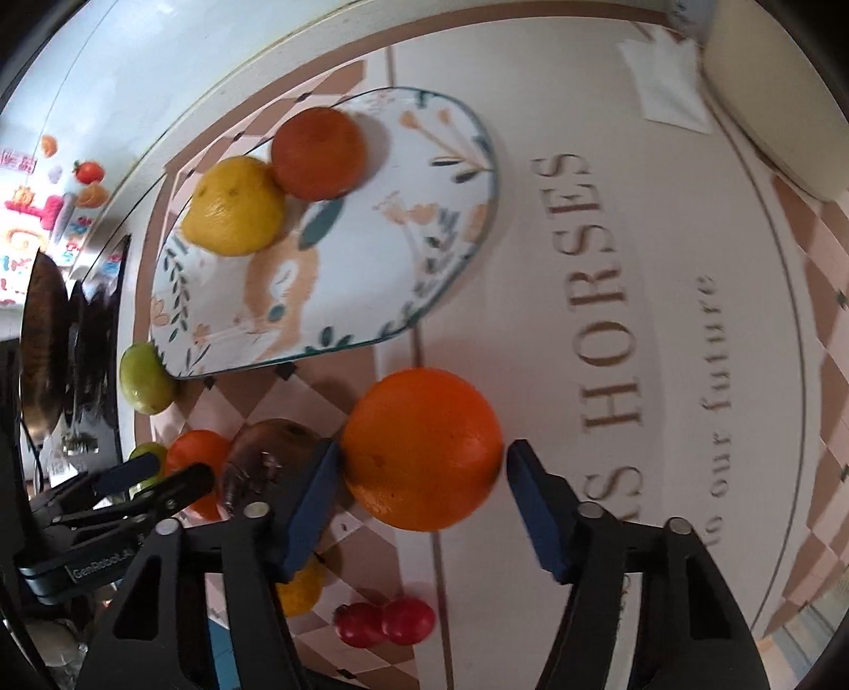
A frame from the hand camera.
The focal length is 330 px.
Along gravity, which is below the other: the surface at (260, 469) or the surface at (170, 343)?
The surface at (170, 343).
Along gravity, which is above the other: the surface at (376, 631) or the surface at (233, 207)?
The surface at (233, 207).
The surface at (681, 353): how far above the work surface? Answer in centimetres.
Roughly 0.0 cm.
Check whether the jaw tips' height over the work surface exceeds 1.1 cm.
Yes.
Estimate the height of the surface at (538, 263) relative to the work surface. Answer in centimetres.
Roughly 0.0 cm.
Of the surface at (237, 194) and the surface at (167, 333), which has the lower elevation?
The surface at (167, 333).
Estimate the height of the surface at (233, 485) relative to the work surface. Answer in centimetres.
Roughly 6.4 cm.
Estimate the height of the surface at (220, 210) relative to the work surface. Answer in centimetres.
Roughly 5.9 cm.
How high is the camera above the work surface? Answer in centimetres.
Roughly 15.1 cm.
